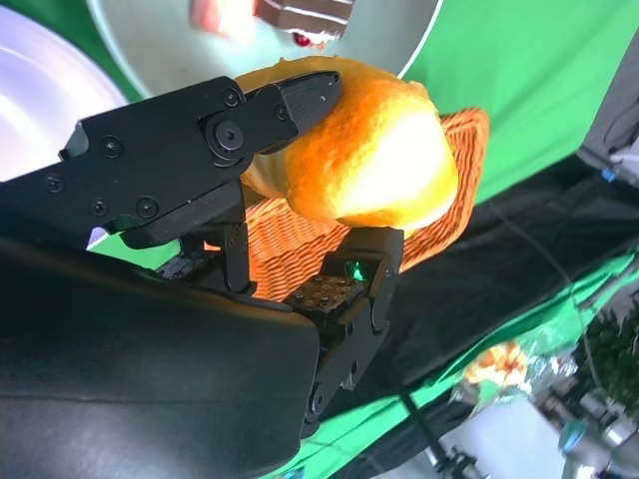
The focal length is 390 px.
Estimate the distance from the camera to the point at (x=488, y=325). 33.2 inches
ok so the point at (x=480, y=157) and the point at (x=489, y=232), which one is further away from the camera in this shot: the point at (x=489, y=232)
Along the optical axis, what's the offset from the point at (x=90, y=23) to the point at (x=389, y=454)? 32.1 inches
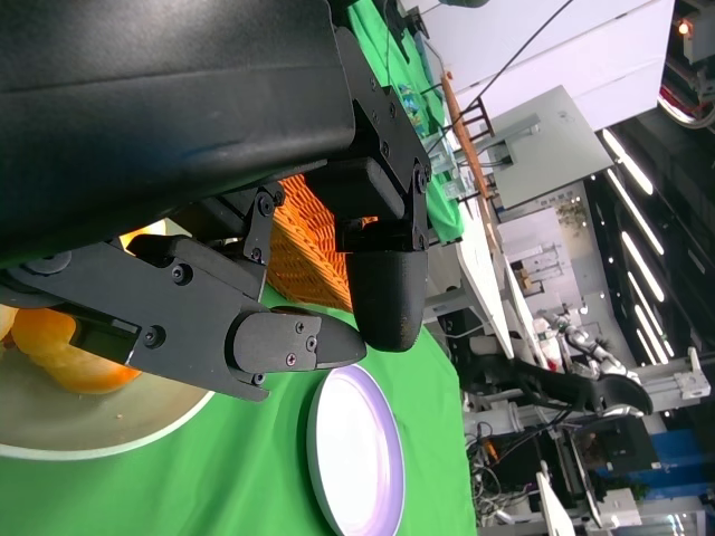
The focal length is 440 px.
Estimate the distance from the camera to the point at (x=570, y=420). 108.6 inches
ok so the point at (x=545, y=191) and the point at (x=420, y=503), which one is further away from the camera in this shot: the point at (x=545, y=191)
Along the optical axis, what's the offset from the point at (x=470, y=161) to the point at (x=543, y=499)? 14.6 inches
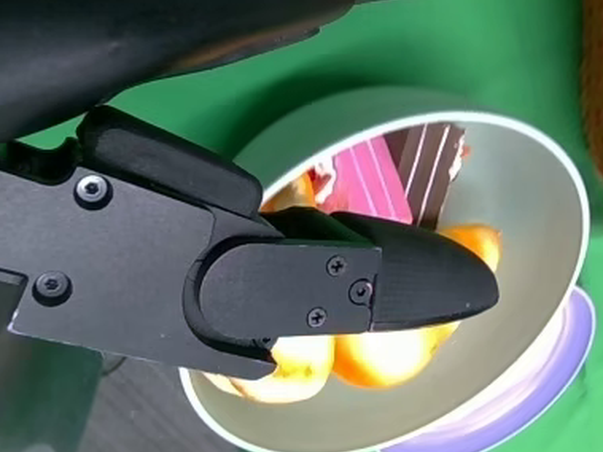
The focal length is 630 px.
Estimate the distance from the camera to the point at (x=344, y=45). 12.0 inches
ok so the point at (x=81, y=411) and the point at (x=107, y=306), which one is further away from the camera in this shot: the point at (x=81, y=411)
